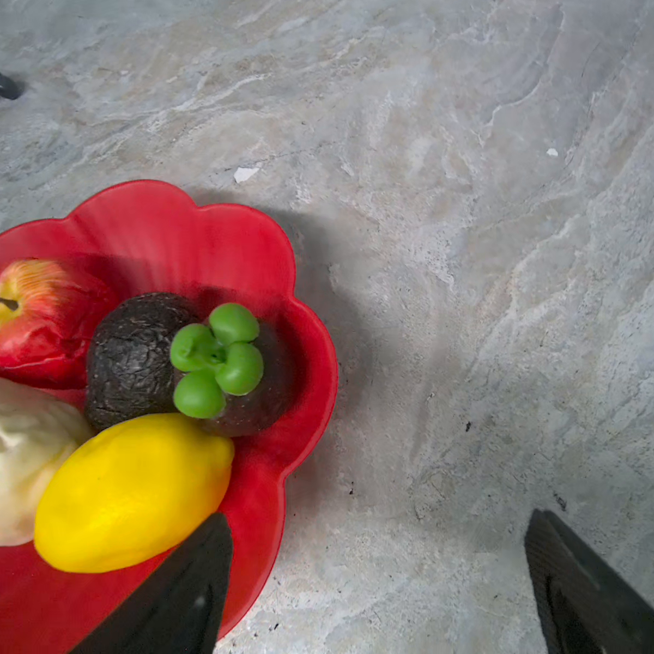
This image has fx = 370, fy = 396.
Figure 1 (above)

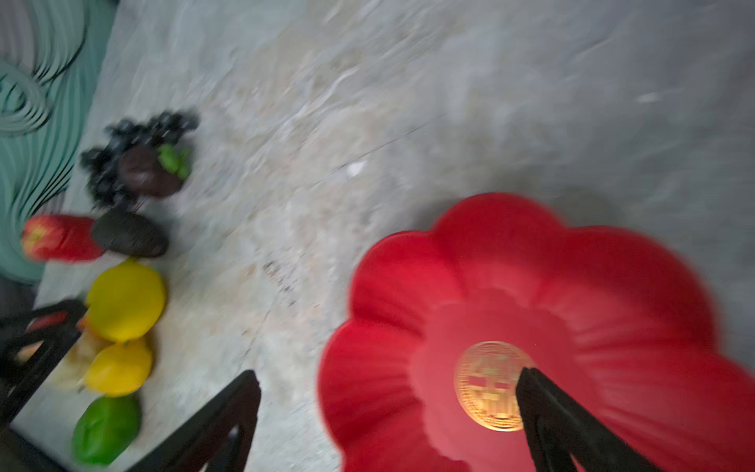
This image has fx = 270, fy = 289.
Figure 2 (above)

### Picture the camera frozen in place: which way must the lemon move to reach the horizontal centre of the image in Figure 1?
right

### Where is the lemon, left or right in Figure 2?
left

